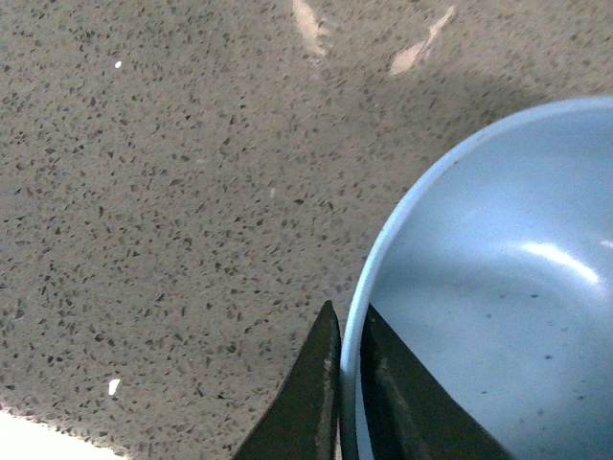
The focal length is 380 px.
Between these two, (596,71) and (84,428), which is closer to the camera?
(84,428)

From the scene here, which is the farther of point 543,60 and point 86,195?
point 543,60

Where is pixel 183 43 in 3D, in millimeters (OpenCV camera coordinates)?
(-49, -76, 151)

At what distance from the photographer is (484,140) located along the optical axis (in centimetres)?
8.3

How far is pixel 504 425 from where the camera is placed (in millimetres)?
123

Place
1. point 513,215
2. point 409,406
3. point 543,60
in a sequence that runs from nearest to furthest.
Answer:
point 409,406, point 513,215, point 543,60

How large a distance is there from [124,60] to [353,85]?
91 millimetres

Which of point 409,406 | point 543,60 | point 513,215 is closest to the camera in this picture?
point 409,406

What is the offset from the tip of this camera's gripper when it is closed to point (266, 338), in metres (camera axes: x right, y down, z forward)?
(-0.022, 0.014, 0.030)

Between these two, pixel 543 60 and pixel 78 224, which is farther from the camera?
pixel 543 60

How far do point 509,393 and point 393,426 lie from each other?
7.9 centimetres

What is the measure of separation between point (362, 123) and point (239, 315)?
0.282ft

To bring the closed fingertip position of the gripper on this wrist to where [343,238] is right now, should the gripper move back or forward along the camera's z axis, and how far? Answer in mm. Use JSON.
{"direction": "forward", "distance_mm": 38}

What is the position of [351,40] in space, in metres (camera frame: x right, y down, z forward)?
(0.019, -0.080, 0.155)

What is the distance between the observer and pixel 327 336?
0.270 ft

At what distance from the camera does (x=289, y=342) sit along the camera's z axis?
0.434ft

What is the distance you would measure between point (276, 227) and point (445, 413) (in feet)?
0.29

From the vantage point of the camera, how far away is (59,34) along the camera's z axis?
5.89 inches

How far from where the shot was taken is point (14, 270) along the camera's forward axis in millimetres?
132

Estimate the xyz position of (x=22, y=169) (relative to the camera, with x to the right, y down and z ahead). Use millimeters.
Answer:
(-104, -24, 139)

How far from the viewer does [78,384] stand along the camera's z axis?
126 mm

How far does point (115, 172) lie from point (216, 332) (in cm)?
6.9

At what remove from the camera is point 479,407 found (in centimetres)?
12.4

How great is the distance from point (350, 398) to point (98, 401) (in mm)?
95

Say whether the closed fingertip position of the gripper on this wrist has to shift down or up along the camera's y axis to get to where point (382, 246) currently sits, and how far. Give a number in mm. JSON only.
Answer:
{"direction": "up", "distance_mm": 19}

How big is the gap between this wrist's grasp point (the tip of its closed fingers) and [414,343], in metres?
0.04

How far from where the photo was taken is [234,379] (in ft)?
0.42
